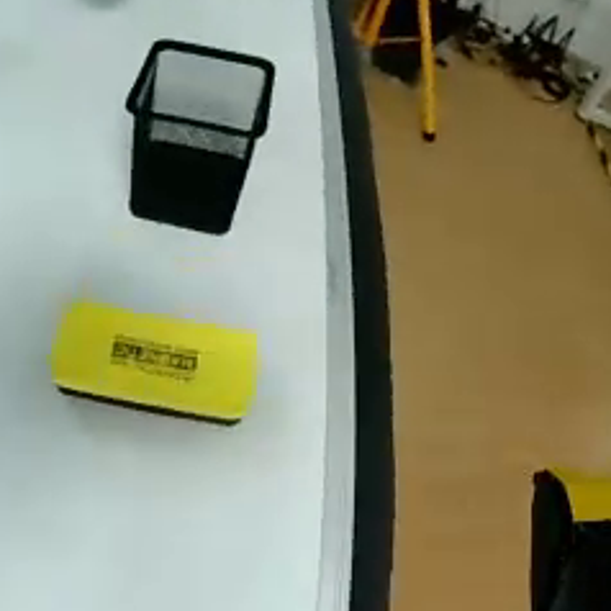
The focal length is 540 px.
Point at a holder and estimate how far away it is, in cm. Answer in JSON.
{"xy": [198, 134], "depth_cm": 29.6}
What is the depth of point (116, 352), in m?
0.280
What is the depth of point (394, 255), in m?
1.418
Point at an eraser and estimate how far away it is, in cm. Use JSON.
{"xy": [147, 363], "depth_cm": 27.9}
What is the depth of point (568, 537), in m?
0.065
